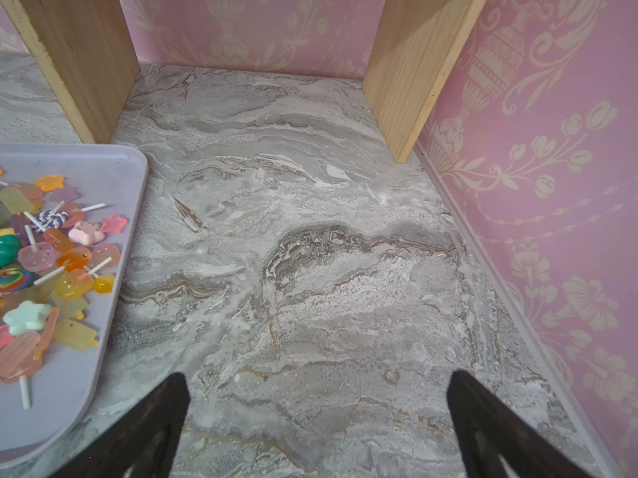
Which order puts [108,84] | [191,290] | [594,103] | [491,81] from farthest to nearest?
[491,81] > [108,84] > [594,103] > [191,290]

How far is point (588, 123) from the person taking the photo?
0.884ft

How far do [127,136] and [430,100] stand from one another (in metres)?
0.373

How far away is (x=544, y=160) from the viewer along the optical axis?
1.015 feet

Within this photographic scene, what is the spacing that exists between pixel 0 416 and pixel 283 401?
17.8 cm

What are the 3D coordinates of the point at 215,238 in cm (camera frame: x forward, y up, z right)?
(27.0, 0.1, -10.5)

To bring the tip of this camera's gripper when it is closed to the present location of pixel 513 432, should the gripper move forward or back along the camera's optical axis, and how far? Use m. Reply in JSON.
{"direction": "back", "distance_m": 0.028}

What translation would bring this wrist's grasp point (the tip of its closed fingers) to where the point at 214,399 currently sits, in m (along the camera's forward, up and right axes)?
(0.100, -0.060, -0.075)

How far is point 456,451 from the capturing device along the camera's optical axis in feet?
0.678

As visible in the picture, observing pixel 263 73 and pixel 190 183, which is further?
pixel 263 73

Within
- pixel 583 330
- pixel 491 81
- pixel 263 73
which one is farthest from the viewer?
pixel 263 73

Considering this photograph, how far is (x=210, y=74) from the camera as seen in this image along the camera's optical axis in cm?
43.8

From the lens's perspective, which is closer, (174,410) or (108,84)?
(174,410)

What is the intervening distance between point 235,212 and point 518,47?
388 mm

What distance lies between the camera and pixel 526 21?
318 millimetres

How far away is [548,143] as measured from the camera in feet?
0.997

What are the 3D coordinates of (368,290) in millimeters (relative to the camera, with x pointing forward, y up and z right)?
(268, -48, 49)

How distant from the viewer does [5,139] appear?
11.43 inches

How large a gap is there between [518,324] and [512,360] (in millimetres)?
41

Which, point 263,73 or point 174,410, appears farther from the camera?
point 263,73

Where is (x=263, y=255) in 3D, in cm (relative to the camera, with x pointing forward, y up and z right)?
(26.9, -1.6, -5.6)

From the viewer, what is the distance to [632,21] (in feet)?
0.774

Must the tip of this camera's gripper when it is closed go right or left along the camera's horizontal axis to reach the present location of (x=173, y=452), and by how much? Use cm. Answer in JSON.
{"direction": "left", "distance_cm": 4.7}

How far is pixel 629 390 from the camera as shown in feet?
0.834

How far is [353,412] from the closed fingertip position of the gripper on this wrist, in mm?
138

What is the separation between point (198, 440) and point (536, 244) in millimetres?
387

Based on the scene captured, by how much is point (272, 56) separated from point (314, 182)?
305 millimetres
